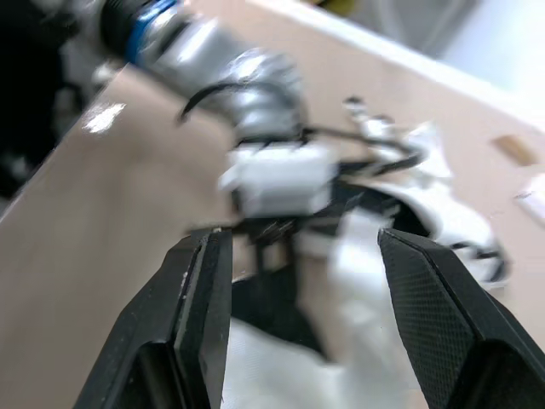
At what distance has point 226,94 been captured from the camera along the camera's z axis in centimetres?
23.5

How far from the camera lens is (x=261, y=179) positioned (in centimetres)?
16.1

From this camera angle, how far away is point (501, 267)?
325 mm

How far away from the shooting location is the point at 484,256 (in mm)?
298

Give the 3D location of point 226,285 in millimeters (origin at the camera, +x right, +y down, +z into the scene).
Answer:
(-12, 19, 84)

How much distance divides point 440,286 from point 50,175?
0.276 metres

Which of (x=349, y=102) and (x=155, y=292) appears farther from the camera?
(x=349, y=102)

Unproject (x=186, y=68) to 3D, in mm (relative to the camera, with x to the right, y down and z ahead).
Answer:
(-64, -101, 244)

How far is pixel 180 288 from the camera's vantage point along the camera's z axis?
6.6cm

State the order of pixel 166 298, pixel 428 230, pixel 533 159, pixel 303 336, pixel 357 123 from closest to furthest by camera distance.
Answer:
1. pixel 166 298
2. pixel 303 336
3. pixel 428 230
4. pixel 357 123
5. pixel 533 159

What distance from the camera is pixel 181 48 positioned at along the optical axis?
0.243 m

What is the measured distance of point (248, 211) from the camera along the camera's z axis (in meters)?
0.175

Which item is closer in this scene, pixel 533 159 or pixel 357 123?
pixel 357 123

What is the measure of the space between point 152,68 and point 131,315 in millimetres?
240

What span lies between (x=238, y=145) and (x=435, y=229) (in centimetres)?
18.6

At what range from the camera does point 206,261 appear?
74 millimetres

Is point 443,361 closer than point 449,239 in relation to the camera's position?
Yes

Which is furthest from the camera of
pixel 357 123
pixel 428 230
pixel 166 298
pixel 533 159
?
pixel 533 159

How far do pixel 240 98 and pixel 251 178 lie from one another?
94 millimetres

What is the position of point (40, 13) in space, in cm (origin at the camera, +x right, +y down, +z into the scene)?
(-17.7, -14.7, 25.2)

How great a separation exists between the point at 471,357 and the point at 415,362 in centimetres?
2.1

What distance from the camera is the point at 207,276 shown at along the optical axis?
0.233 feet
